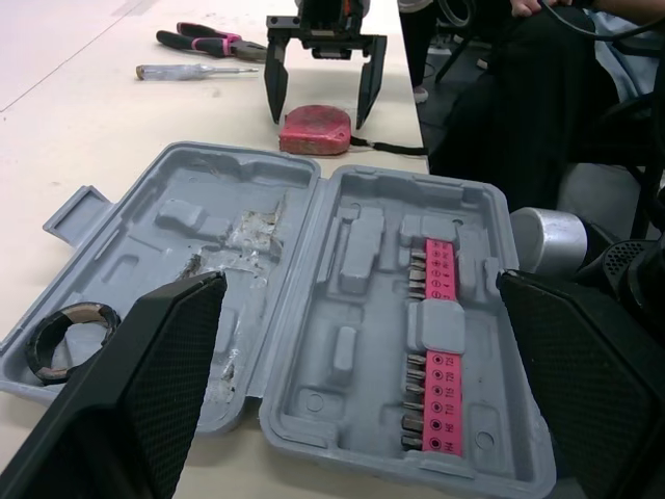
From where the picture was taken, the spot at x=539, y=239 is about 34.6 cm away.
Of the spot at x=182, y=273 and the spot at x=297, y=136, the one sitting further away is the spot at x=297, y=136.
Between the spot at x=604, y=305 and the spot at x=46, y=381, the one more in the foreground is the spot at x=604, y=305.
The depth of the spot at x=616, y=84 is 70.9 cm.
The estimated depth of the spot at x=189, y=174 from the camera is 29.1 cm.
